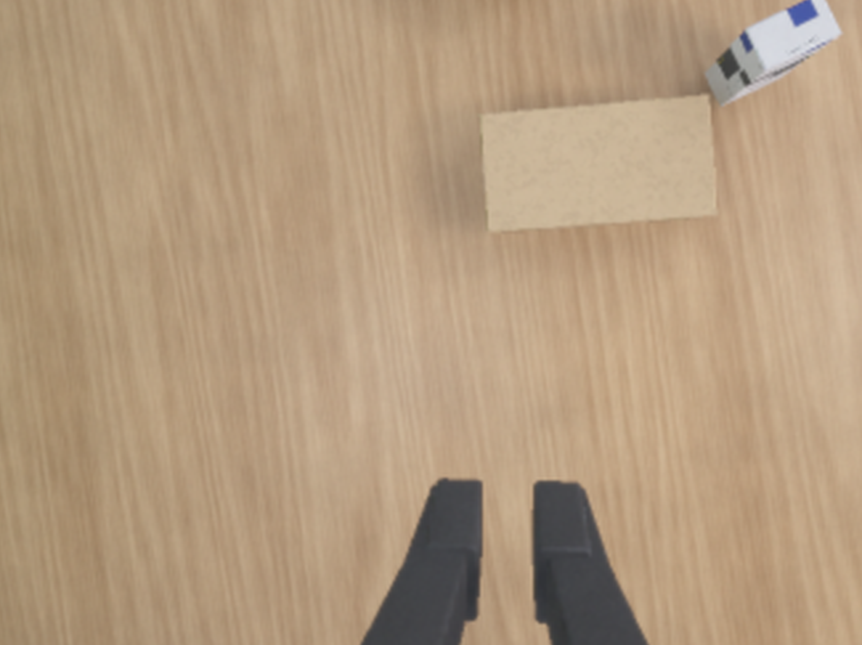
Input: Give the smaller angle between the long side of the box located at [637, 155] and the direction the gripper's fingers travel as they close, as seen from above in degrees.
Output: Roughly 5 degrees
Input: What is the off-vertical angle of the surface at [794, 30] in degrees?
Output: Roughly 90 degrees
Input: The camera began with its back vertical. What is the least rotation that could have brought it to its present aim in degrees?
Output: Roughly 78 degrees
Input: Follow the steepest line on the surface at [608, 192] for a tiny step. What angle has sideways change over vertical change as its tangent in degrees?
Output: Roughly 90 degrees
